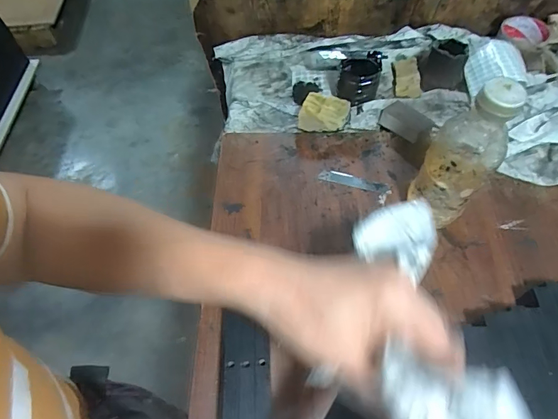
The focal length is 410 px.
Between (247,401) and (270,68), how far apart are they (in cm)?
53.2

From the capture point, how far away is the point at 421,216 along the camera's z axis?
36.5 centimetres

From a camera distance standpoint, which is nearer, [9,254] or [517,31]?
[9,254]

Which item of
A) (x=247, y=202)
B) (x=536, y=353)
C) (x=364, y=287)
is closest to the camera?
(x=364, y=287)

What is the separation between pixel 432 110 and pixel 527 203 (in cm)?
19.7

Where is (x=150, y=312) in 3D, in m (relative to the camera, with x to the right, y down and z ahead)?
(-0.441, 0.353, 1.393)

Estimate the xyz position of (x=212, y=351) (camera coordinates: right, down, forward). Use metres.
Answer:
(-0.075, 0.161, 0.459)

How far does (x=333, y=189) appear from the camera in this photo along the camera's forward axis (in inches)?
22.20

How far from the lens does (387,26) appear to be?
70.0 centimetres

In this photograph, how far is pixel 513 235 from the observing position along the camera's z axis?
0.517 m

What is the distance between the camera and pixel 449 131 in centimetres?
41.5

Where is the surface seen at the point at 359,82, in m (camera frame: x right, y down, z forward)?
(0.120, -0.189, 0.606)

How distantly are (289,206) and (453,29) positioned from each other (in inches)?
16.55

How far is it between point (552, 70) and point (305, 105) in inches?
15.72

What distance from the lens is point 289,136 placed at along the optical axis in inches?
24.08

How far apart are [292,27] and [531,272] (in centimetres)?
53.4

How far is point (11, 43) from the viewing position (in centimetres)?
183.7

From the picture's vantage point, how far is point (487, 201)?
1.785 ft

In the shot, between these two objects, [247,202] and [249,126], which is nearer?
[247,202]

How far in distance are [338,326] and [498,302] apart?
33.0 centimetres

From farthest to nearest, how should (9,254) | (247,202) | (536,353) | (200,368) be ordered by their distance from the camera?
1. (247,202)
2. (200,368)
3. (536,353)
4. (9,254)

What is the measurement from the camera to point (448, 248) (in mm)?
510

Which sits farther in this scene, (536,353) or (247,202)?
(247,202)
